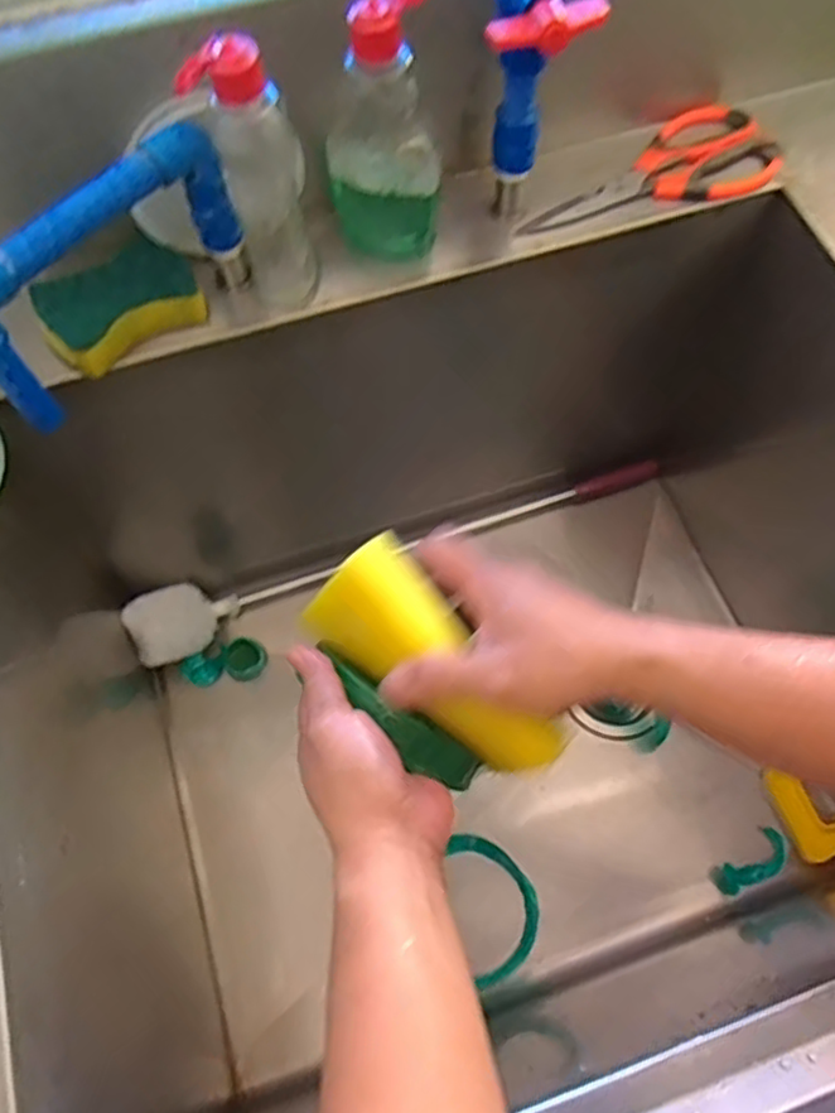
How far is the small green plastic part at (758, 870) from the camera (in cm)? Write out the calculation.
Edges: (720, 892), (786, 837)
Actual size ≈ 8.0 cm
Apparent size = sqrt((786 - 720)^2 + (892 - 837)^2) = 86 px
Focal length ≈ 780 px
Distance = focal length * actual size / apparent size = 780 * 8.0 / 86 = 72.6 cm
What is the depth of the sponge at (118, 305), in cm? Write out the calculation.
Edges: (47, 341), (192, 267)
Actual size ≈ 10.6 cm
Apparent size = sqrt((192 - 47)^2 + (341 - 267)^2) = 163 px
Distance = focal length * actual size / apparent size = 780 * 10.6 / 163 = 50.7 cm
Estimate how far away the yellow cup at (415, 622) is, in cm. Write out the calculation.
Edges: (343, 561), (525, 771)
Actual size ≈ 15.0 cm
Apparent size = sqrt((525 - 343)^2 + (771 - 561)^2) = 278 px
Distance = focal length * actual size / apparent size = 780 * 15.0 / 278 = 42.1 cm
